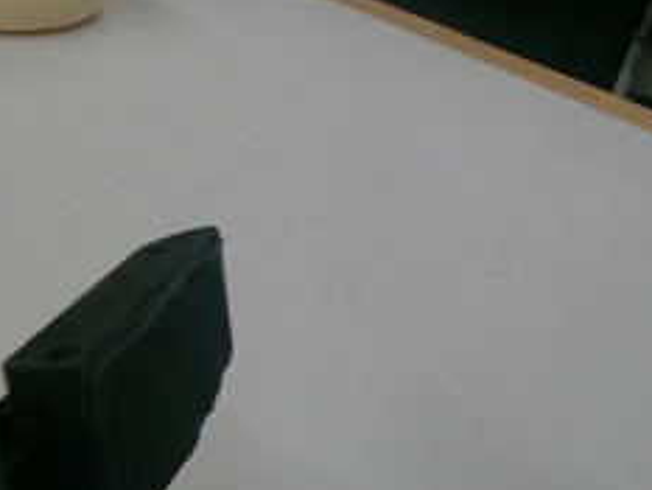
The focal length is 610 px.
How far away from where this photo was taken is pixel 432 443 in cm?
19.9

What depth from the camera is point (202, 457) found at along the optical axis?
189 mm

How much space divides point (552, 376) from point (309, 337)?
94 mm

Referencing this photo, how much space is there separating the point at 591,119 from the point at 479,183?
145 millimetres

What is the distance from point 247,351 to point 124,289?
144 millimetres

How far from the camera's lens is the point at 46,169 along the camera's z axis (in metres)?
0.29

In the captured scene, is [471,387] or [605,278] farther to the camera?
[605,278]

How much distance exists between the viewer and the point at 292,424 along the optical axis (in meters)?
0.20

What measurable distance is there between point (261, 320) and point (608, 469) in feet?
0.43

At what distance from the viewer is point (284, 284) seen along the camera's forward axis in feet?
0.82

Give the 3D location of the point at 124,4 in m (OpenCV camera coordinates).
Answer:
(-0.142, -0.173, 0.455)

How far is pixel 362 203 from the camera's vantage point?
297 mm

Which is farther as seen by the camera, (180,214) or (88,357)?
(180,214)

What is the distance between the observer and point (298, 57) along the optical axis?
42.4 cm

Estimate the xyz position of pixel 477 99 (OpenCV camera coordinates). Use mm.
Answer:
(105, -101, 407)

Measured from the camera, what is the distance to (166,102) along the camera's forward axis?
0.35 meters

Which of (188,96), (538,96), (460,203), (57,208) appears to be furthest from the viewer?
(538,96)

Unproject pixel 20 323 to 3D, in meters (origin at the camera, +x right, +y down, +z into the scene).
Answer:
(-0.099, 0.025, 0.222)

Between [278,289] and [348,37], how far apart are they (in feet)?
0.93

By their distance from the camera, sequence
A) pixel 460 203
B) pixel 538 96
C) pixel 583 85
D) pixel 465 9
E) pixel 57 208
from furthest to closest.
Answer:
pixel 465 9
pixel 583 85
pixel 538 96
pixel 460 203
pixel 57 208

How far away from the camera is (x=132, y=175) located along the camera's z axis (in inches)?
11.57

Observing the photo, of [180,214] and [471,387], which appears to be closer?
[471,387]

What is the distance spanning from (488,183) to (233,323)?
16.5cm
